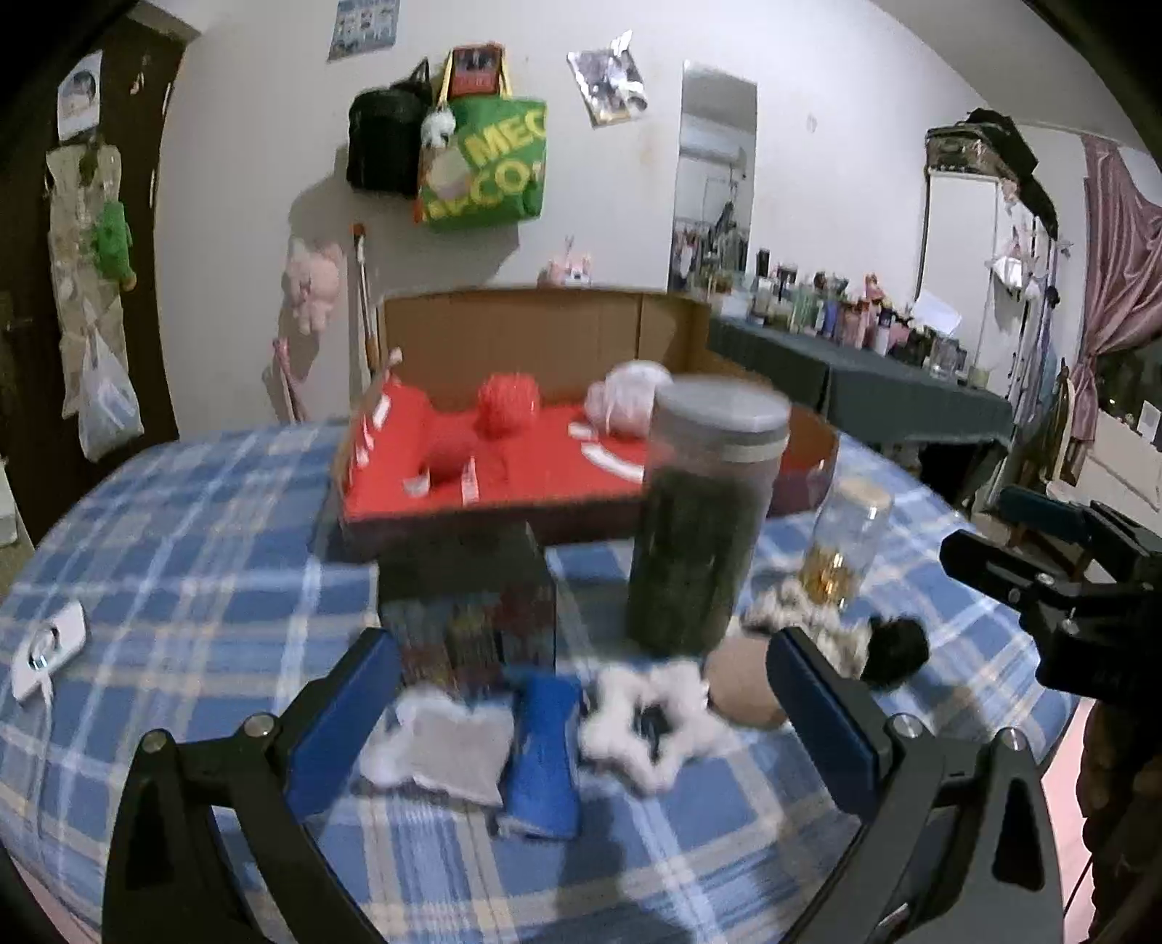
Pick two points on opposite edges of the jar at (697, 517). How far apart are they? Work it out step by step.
Actual span ≈ 5.1 cm
Opposite edges: (642, 508), (760, 528)
Span in the image = √((760 − 642)² + (528 − 508)²) = 120 px
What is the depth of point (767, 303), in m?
1.228
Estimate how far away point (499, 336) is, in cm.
44.8
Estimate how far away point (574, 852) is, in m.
0.126
